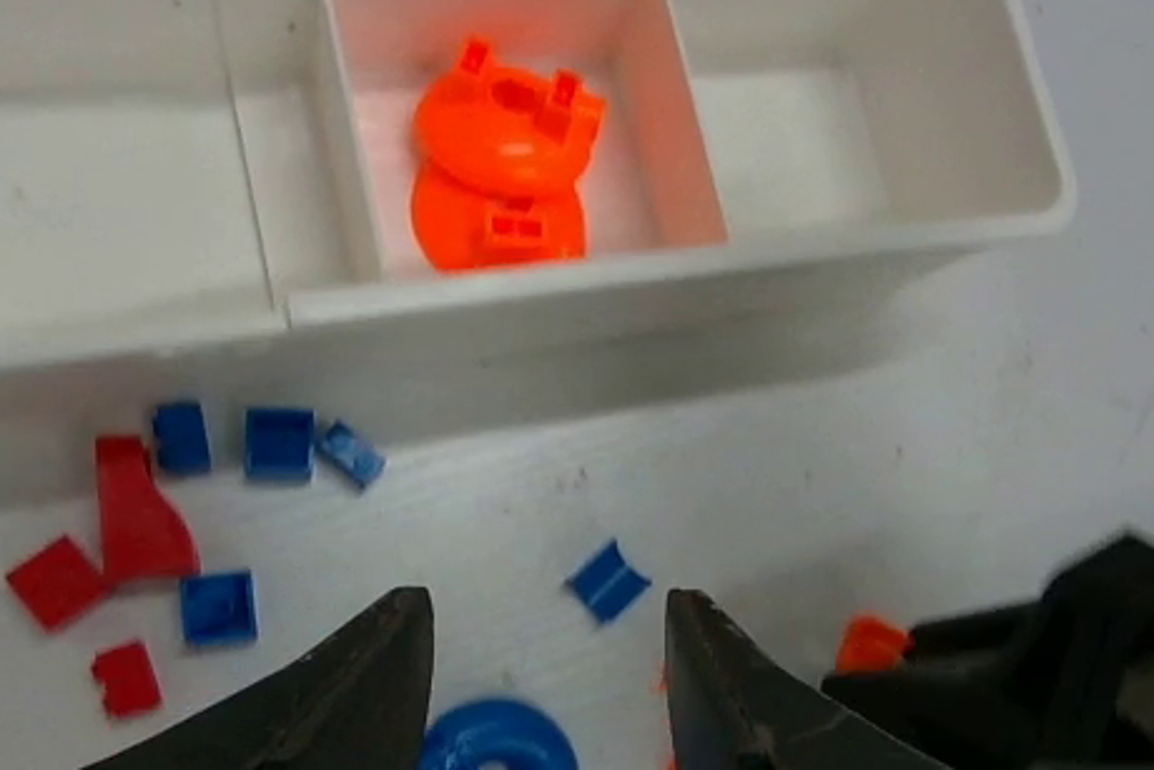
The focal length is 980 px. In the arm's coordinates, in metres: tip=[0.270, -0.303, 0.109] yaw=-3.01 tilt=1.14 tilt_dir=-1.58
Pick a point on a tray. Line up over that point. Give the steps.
Tray: pixel (997, 36)
Where the gripper would land: (458, 658)
Offset right in the picture ≈ 0.130 m
Offset up in the picture ≈ 0.162 m
Picture right, in the arm's axes = (cos(yaw), sin(yaw)) = (cos(-3.01), sin(-3.01)) = (-0.991, -0.131)
Picture up, in the arm's axes = (-sin(yaw), cos(yaw)) = (0.131, -0.991)
Move = offset right · picture right + offset up · picture up = 0.130 · (-0.991, -0.131) + 0.162 · (0.131, -0.991) = (-0.108, -0.178) m
Target = tip + move = (0.270, -0.303) + (-0.108, -0.178) = (0.162, -0.481) m
Distance to move = √((-0.108)² + (-0.178)²) = 0.208 m
Lined up before moving (within 0.02 m)? 0.208 ≥ 0.02, so no
